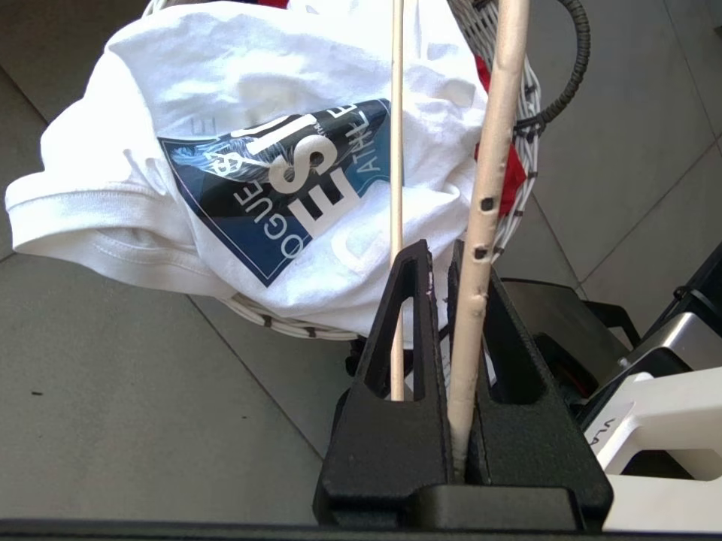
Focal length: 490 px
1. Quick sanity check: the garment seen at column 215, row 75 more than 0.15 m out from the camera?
yes
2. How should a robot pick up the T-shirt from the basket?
Pinch a fold and lift gently
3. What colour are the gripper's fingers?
Black
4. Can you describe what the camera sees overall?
A gripper with dark jaws is in the foreground, with a long wooden stick between its fingers and another thin stick nearby. Beyond it, a printed T-shirt lies heaped in a woven basket on a tiled floor. Parts of some other equipment are visible at the lower right.
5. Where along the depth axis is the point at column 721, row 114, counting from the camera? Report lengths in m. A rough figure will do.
1.15
